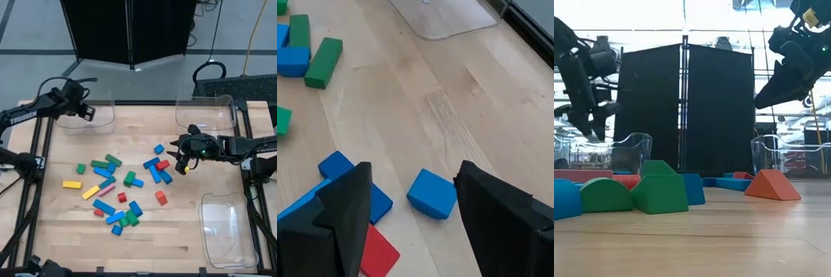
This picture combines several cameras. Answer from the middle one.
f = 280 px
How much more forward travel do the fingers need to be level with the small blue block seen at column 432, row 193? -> 104 millimetres.
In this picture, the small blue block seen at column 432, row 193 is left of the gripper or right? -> Right.
